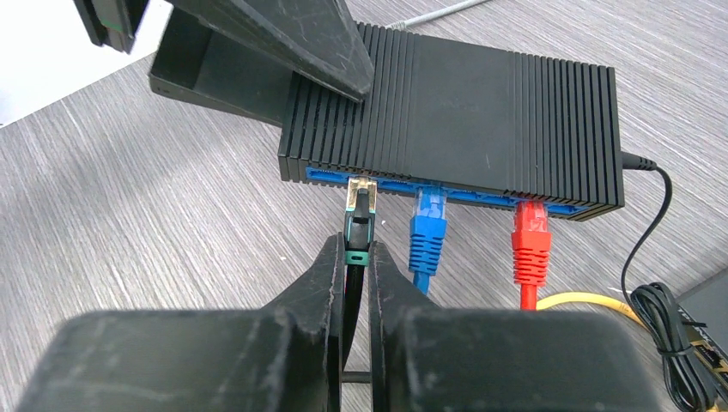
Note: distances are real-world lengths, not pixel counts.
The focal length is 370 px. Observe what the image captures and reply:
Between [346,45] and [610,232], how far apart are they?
218 millimetres

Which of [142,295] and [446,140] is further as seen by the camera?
[142,295]

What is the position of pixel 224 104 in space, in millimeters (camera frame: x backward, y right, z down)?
(-169, -65, -47)

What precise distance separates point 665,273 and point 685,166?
0.09 meters

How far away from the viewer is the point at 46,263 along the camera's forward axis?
0.863 ft

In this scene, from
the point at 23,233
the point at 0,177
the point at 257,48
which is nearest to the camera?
the point at 257,48

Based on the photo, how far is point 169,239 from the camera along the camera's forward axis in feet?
0.87

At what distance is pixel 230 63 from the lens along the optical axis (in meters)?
0.17

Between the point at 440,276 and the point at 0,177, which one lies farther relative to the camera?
the point at 0,177

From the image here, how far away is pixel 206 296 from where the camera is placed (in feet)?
0.80

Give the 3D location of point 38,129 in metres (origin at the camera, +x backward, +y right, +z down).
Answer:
(-0.327, -0.291, -0.069)

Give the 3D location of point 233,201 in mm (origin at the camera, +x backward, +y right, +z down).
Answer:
(-277, -99, -4)

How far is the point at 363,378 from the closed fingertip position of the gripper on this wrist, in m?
0.10

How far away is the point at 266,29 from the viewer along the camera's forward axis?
11.0 centimetres

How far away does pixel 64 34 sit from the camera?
0.37 m

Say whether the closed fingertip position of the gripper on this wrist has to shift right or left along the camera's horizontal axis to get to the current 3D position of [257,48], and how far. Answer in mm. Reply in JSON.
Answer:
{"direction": "left", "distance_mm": 32}

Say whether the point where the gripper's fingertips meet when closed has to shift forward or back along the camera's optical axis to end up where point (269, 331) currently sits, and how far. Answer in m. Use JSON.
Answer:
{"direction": "back", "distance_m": 0.108}

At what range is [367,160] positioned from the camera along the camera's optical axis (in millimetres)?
138

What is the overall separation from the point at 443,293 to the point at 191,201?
7.68 inches

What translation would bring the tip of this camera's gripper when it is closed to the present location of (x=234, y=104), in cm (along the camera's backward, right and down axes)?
(-1.9, -5.7, -6.4)

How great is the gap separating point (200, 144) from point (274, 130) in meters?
0.06

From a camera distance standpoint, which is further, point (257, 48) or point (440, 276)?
point (440, 276)

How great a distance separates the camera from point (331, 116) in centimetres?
14.0

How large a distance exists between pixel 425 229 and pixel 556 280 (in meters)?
0.14

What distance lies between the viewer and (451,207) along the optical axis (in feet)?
0.86

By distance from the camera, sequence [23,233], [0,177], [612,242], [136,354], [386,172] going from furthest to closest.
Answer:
[0,177] > [23,233] > [612,242] > [386,172] > [136,354]
